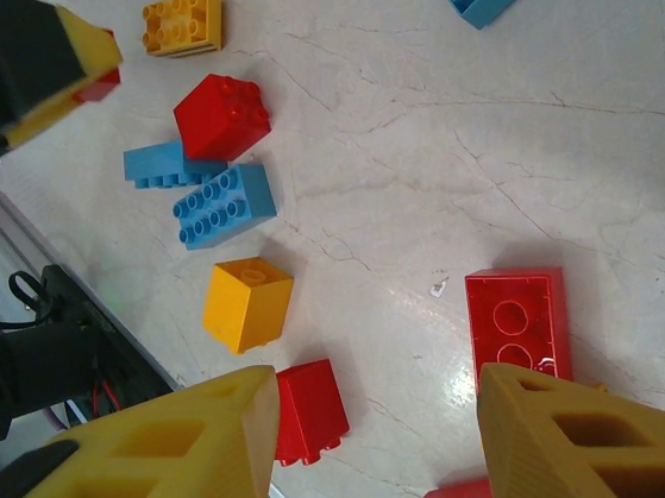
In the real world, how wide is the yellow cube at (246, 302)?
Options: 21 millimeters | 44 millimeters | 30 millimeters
44 millimeters
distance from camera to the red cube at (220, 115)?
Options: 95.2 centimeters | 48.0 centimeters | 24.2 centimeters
24.2 centimeters
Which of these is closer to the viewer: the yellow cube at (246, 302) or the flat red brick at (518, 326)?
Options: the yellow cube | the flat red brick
the flat red brick
